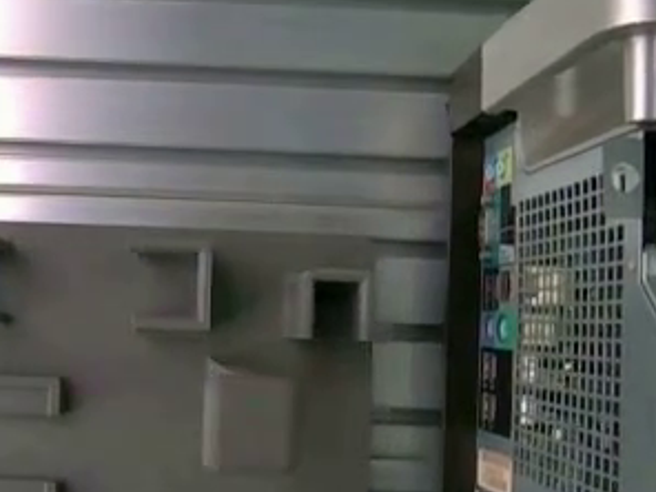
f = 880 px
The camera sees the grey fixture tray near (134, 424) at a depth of 39.6 centimetres.
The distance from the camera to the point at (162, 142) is 41.7 centimetres.
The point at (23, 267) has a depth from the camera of 39.3 centimetres.
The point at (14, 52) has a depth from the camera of 40.7 centimetres.
